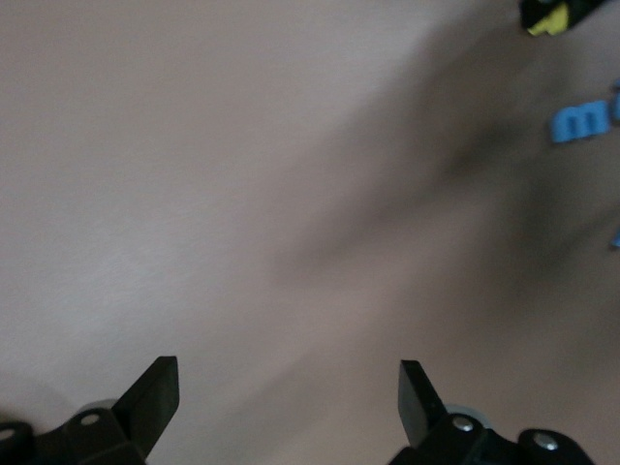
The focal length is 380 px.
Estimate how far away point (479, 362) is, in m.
0.306
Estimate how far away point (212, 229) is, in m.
0.286
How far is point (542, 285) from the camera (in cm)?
30.0
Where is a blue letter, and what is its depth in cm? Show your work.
Pixel: (579, 121)
Endpoints: (576, 106), (584, 137)
Apparent size = √((584 − 576)² + (137 − 106)²) = 32 px
Real size ≈ 2.4 cm
Depth = focal length × real size ÷ apparent size = 380 × 2.4 ÷ 32 = 28.5 cm
